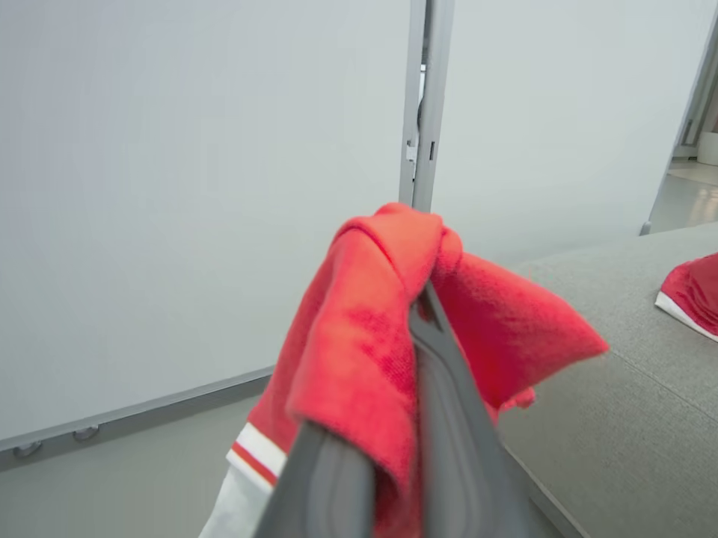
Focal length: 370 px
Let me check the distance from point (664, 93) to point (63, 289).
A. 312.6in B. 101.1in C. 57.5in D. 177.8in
C

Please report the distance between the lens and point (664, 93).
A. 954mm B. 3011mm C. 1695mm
A

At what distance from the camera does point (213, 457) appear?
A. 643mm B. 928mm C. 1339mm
A

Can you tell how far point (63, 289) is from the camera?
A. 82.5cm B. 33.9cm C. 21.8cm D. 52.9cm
D

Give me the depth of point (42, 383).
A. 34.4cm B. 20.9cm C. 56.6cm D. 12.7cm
C

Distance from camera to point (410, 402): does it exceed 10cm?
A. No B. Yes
A

